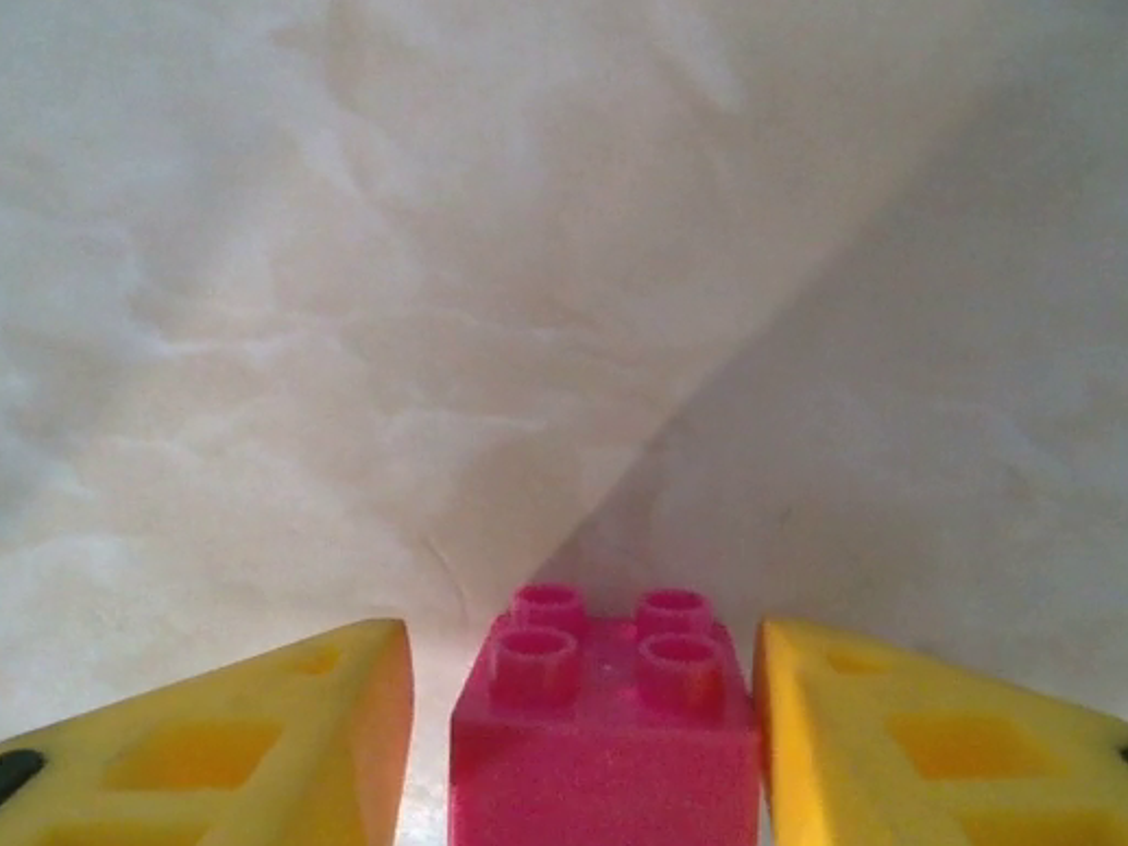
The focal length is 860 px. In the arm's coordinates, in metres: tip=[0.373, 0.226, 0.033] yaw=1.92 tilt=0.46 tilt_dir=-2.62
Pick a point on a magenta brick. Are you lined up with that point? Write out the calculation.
Magenta brick: at (609, 731)
Where the gripper would land: (584, 662)
Offset right in the image ≈ 0.003 m
Offset up in the image ≈ -0.003 m
Image right, in the arm's axes = (cos(yaw), sin(yaw)) = (cos(1.92), sin(1.92)) = (-0.342, 0.940)
Image up, in the arm's axes = (-sin(yaw), cos(yaw)) = (-0.940, -0.342)
Move = offset right × image right + offset up × image up = 0.003 × (-0.342, 0.940) + (-0.003) × (-0.940, -0.342) = (0.002, 0.004) m
New position = tip + move = (0.373, 0.226) + (0.002, 0.004) = (0.375, 0.230) m
Length of the move = √(0.002² + 0.004²) = 0.004 m
Lined up (within 0.02 m)? 0.004 < 0.02, so yes
